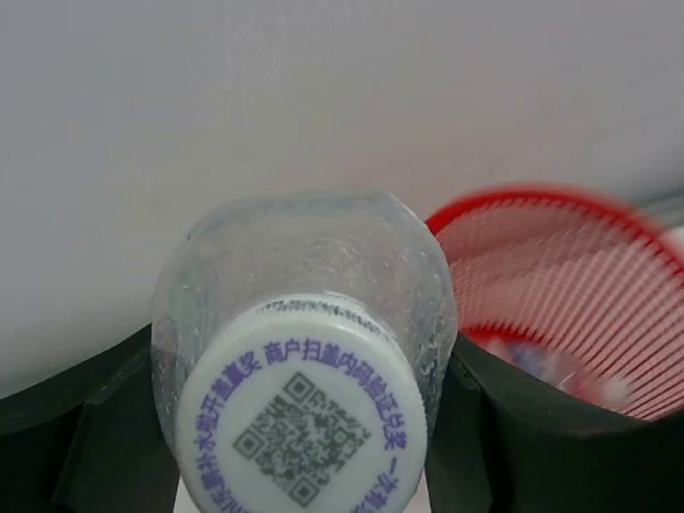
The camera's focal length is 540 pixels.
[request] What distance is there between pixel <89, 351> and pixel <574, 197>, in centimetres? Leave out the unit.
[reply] 58.5
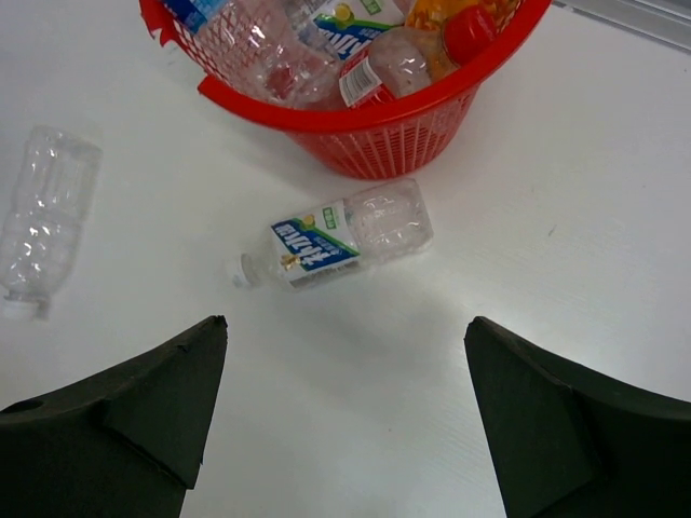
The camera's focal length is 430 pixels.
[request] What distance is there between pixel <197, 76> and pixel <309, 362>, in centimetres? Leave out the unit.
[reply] 35.4
